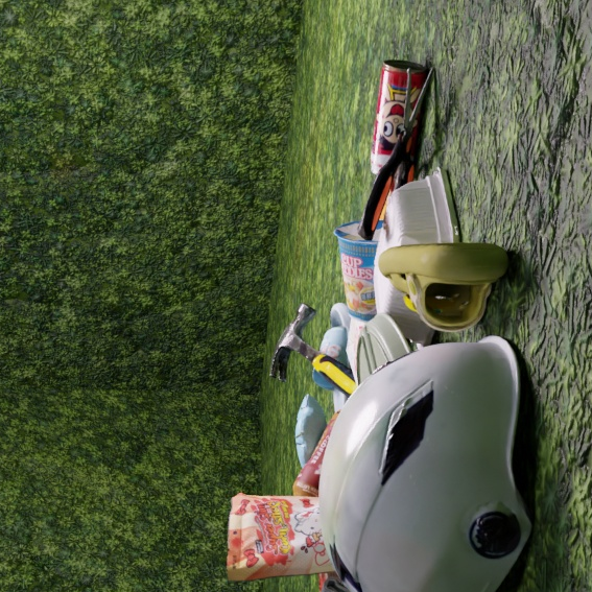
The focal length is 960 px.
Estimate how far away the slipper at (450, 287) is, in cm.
85.7
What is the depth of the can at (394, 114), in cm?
116.5
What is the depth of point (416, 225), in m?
1.016
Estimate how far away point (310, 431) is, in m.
1.435
